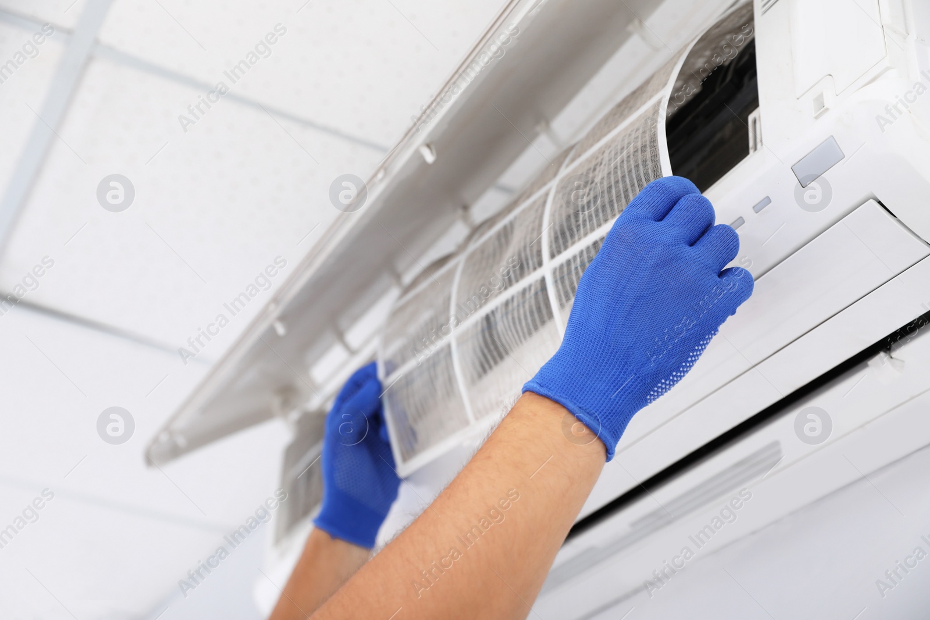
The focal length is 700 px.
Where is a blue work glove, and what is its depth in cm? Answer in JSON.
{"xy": [646, 308], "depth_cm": 41.3}
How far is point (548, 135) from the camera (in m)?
0.584
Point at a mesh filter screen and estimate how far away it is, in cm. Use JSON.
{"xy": [512, 285], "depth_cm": 49.1}
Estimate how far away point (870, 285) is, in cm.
38.3
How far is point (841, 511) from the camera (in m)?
0.474
